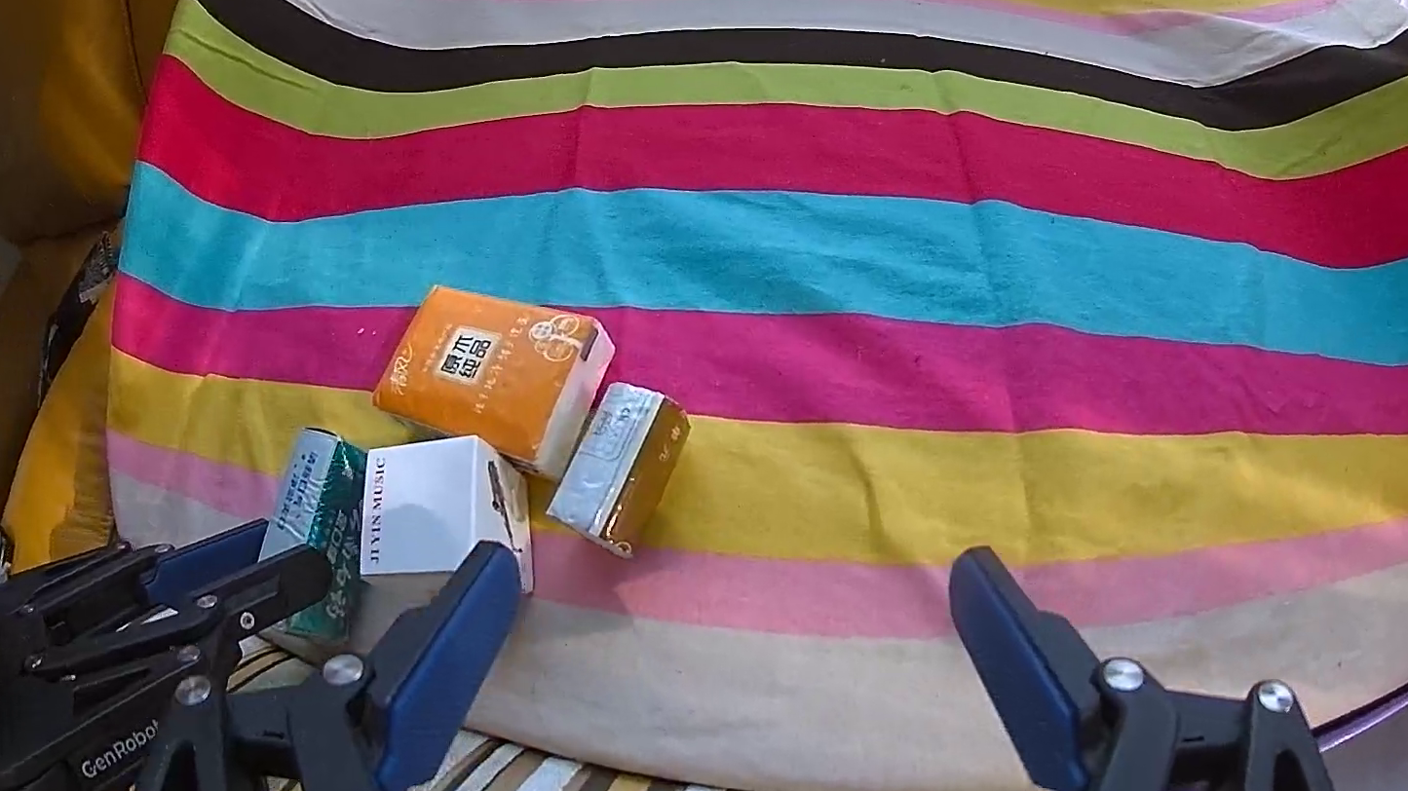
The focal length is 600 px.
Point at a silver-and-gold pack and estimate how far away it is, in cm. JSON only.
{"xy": [621, 468], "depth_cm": 16.2}
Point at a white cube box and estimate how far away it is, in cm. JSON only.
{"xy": [436, 507], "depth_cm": 14.7}
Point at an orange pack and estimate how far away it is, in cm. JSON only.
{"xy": [494, 380], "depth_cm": 17.8}
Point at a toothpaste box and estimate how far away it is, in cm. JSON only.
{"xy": [314, 497], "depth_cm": 15.6}
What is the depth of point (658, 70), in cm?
30.0
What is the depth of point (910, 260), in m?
0.222
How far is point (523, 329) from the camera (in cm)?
18.7
